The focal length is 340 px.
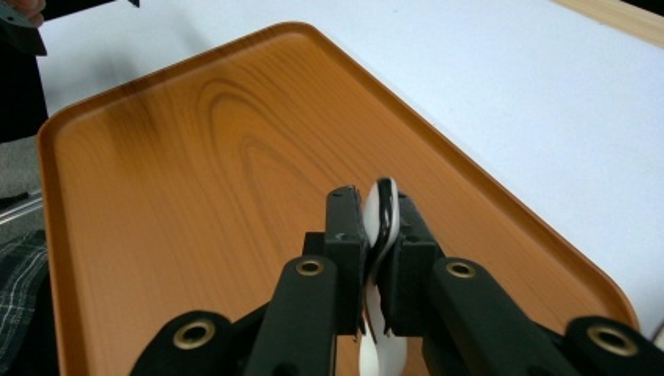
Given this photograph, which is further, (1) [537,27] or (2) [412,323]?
(1) [537,27]

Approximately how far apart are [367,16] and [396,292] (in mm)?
372

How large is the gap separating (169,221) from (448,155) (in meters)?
0.204

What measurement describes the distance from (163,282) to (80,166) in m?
0.143

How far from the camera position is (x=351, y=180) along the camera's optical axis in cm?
24.6

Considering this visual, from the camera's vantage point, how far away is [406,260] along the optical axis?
0.075 metres

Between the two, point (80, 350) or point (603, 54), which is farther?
point (603, 54)

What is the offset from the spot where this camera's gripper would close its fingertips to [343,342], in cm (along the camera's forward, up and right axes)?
(7.1, -7.7, -0.2)

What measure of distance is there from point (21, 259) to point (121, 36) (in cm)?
26.2

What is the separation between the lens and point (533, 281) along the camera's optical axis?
0.631ft

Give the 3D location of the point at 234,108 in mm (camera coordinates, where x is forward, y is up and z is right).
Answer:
(304, 70, -87)

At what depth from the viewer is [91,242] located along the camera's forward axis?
9.25 inches

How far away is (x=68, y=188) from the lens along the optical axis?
266 millimetres

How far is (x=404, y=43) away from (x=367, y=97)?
0.093 meters

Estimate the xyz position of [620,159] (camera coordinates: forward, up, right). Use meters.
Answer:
(0.239, 0.020, 0.205)

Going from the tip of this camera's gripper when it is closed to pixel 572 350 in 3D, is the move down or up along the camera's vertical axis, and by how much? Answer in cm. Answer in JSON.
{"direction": "down", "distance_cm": 1.9}

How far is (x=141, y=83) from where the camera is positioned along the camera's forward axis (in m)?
0.329

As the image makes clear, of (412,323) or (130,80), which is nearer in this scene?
(412,323)

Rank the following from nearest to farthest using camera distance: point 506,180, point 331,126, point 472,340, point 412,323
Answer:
point 472,340, point 412,323, point 506,180, point 331,126

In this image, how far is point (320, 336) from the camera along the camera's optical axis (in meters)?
0.052

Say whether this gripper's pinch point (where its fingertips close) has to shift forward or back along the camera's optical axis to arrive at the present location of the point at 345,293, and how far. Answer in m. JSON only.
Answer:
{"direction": "back", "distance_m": 0.035}

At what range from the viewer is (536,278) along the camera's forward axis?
7.59 inches

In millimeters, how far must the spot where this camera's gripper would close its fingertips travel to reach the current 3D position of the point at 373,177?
136

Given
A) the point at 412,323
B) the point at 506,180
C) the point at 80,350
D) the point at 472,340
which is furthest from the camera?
the point at 506,180

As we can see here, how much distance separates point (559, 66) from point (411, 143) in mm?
166

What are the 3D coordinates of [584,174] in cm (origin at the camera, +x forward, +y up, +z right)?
(23.4, 0.9, 17.5)

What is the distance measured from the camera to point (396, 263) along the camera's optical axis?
0.077m
